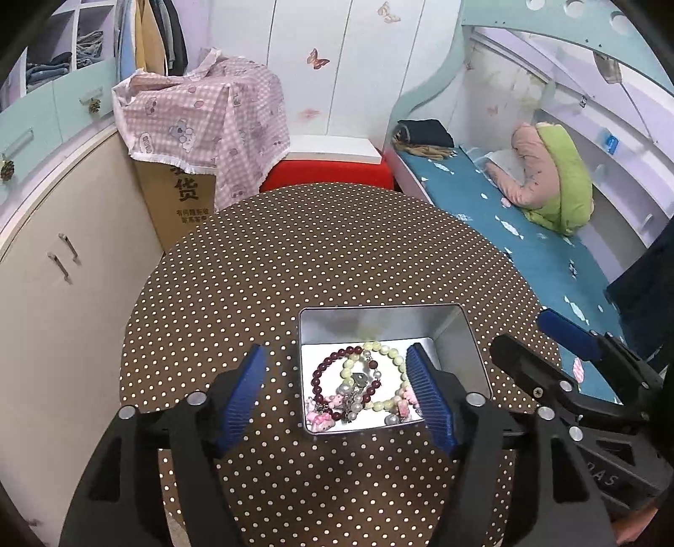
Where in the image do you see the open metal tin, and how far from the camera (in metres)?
(472, 358), 0.193 metres

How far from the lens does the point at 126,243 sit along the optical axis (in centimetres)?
73.8

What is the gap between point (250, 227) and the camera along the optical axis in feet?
1.12

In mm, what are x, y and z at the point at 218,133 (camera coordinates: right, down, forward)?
(-381, -474, 665)

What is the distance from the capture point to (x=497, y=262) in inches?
14.61

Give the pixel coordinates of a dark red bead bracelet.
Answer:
(333, 379)

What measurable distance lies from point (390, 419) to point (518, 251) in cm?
102.1

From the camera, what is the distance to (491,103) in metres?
1.24

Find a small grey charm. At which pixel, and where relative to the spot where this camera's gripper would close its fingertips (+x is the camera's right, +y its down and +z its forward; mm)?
[359,382], offset (19, 55, 90)

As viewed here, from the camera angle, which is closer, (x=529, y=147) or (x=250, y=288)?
(x=250, y=288)

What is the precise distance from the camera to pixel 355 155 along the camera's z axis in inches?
50.42

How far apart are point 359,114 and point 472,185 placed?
31.19 inches

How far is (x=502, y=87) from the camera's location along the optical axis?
3.713 feet

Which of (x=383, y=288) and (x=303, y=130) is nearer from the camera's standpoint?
(x=383, y=288)

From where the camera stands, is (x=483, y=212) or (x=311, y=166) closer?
(x=483, y=212)

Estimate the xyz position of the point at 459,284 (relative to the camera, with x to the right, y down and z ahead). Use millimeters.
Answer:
(165, 3, 328)

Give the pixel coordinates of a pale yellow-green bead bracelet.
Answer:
(394, 357)

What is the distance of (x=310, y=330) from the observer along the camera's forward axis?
0.22 meters

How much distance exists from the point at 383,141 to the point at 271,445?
173.1 cm

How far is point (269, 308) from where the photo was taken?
0.881 feet

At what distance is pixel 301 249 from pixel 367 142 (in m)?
1.40
